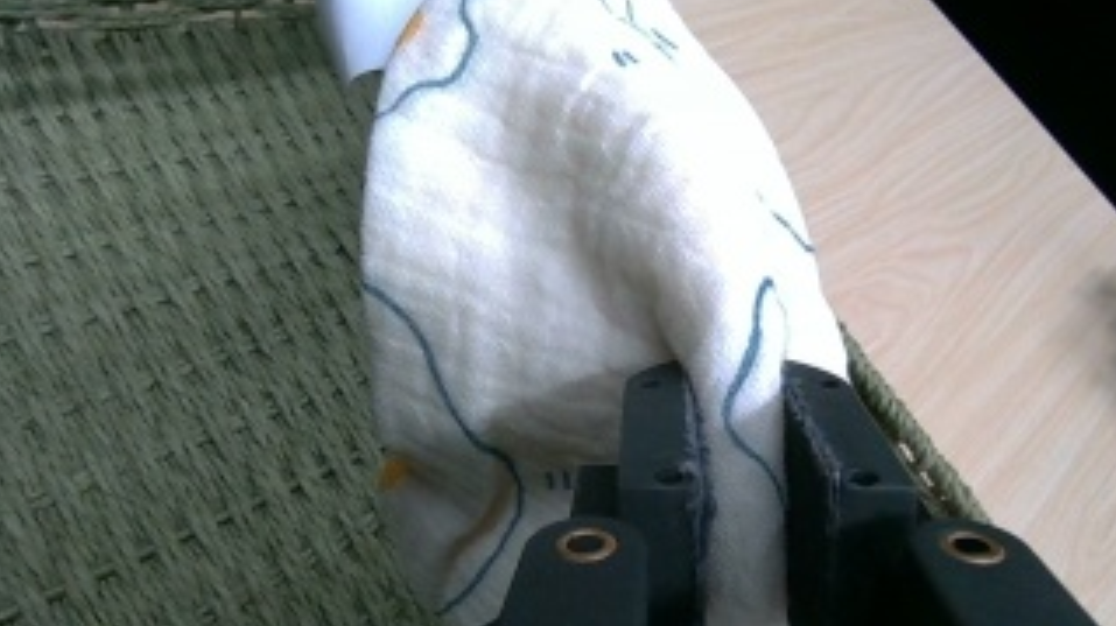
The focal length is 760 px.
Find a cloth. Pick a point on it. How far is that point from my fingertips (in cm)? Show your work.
Where the fingertips would meet: at (729, 428), depth ≈ 11.4 cm
Cloth: at (589, 250), depth ≈ 11.0 cm
Ahead = object depth - fingertip depth = 11.0 - 11.4 = -0.4 cm
Right of the fingertips ≈ -2.0 cm
Down from the fingertips ≈ -2.6 cm
Distance = √(ahead² + right² + down²) = √((-0.4)² + (-2.0)² + (-2.6)²) = 3.3 cm
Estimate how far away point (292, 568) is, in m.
0.23
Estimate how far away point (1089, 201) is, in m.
0.59
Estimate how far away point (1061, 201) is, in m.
0.57
